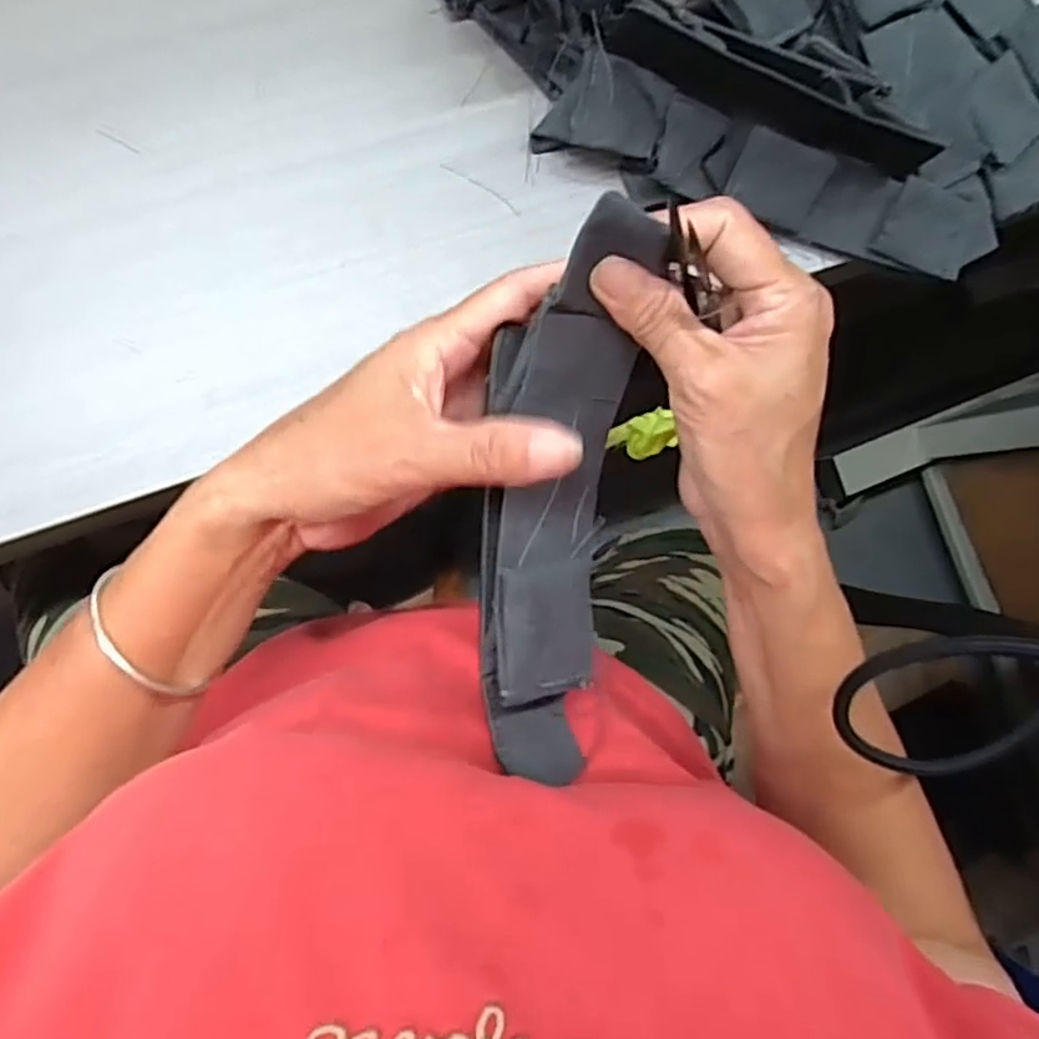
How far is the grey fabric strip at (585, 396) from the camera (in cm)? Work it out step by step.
Opposite edges: (612, 190), (506, 773)
True size ≈ 21.8 cm
Apparent size = √((612 − 506)² + (773 − 190)²) = 593 px
Focal length ≈ 770 px
Distance = focal length × true size ÷ apparent size = 770 × 21.8 ÷ 593 = 28.3 cm
